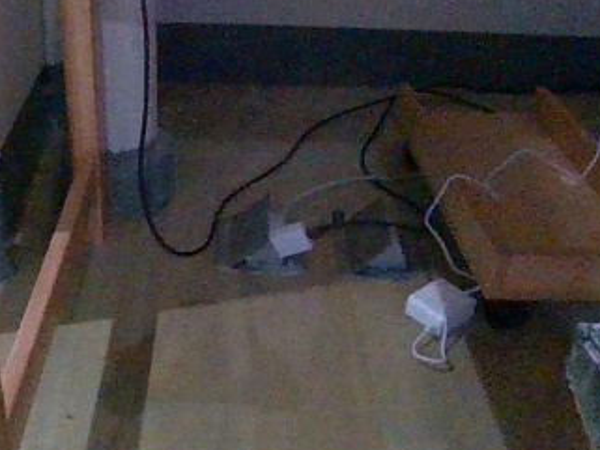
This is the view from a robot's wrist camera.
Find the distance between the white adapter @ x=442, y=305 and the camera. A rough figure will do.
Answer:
36 inches
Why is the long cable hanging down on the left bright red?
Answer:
It's black, not red.
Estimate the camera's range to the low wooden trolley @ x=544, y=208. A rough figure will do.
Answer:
38 inches
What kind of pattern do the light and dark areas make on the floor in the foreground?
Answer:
Pale patches separated by darker bands.
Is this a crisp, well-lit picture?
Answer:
No, it's dim, grainy and rather blurry.
